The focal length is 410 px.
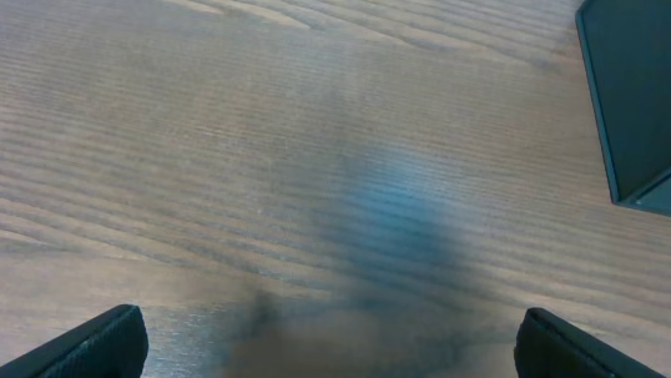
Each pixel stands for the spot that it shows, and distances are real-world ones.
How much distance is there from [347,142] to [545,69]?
16.2 cm

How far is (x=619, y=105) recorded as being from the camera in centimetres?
24.7

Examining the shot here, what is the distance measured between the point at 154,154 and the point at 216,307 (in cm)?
9.2

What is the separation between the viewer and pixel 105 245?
0.189 m

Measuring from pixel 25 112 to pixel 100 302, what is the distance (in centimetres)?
12.4

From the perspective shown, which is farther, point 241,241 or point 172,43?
point 172,43

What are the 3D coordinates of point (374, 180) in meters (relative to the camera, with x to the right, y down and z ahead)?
(0.022, -0.005, 0.225)

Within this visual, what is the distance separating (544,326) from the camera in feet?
0.281

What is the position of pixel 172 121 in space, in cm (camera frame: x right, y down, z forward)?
(-9.3, -3.9, 23.0)

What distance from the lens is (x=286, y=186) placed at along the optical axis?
0.711ft

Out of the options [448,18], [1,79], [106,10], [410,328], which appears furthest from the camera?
[448,18]

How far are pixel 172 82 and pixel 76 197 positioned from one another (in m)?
0.088

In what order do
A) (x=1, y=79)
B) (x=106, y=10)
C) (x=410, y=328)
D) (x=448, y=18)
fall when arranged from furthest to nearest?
1. (x=448, y=18)
2. (x=106, y=10)
3. (x=1, y=79)
4. (x=410, y=328)

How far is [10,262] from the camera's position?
0.591ft

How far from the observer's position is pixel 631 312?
20.2cm

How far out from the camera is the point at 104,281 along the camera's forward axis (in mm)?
181

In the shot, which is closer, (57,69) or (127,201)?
(127,201)

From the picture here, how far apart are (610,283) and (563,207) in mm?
45

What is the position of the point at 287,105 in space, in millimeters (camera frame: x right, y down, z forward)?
(-29, -51, 245)

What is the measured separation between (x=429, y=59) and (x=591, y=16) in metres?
0.130

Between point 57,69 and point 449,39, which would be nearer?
point 57,69

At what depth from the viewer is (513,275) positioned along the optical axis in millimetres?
206

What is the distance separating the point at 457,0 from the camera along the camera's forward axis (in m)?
0.317
